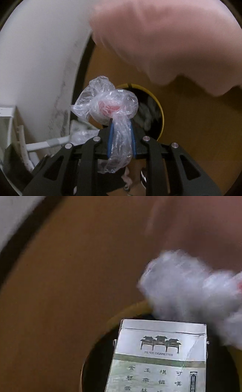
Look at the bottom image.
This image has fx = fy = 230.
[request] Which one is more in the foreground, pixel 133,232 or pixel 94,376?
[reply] pixel 94,376
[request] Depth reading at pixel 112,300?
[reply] ~573 millimetres
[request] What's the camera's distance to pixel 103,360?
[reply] ~250 millimetres
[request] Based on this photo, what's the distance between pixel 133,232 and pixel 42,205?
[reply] ~413 millimetres
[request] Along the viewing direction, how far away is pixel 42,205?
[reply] ~816 millimetres
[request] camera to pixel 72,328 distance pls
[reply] ~556 millimetres
